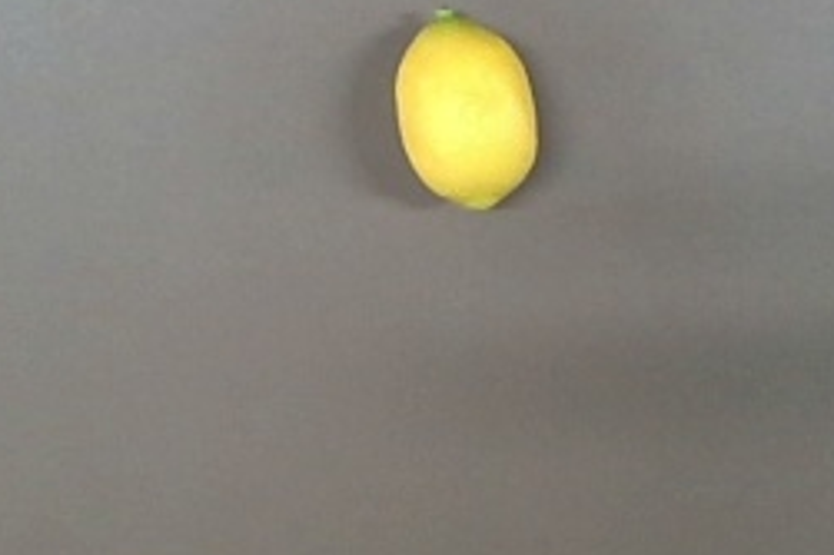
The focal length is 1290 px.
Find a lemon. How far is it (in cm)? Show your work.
Location: (463, 94)
Endpoints: (466, 18), (466, 207)
Span in pixels = 207 - 18 = 189 px
Actual span ≈ 8.6 cm
Distance from the camera = focal length * actual span / span in pixels = 1290 * 8.6 / 189 = 58.7 cm
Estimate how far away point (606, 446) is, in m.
0.649
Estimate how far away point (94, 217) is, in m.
0.625
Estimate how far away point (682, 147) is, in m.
0.639
